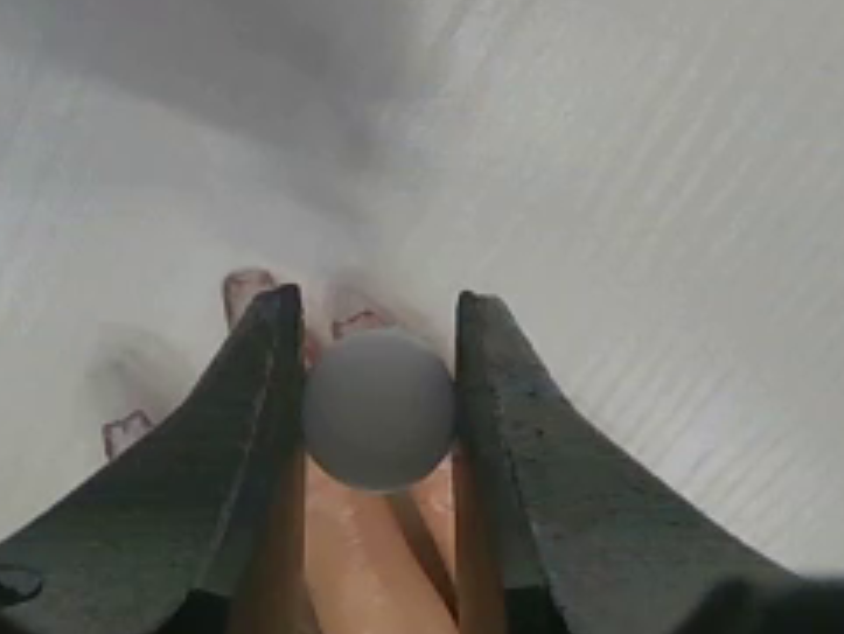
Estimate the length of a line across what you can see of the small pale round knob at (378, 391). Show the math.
Physical size ≈ 1.5 cm
Edges: (378, 331), (378, 492)
Apparent size = 492 - 331 = 161 px
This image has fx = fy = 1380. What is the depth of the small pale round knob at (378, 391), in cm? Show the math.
Distance from the camera = focal length × physical size / apparent size = 1380 × 1.5 / 161 = 12.9 cm
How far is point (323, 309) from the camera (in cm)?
17.7
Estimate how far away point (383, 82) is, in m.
0.157
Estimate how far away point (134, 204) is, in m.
0.163
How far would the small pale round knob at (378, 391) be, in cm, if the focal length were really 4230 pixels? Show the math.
Distance from the camera = focal length × physical size / apparent size = 4230 × 1.5 / 161 = 39.4 cm
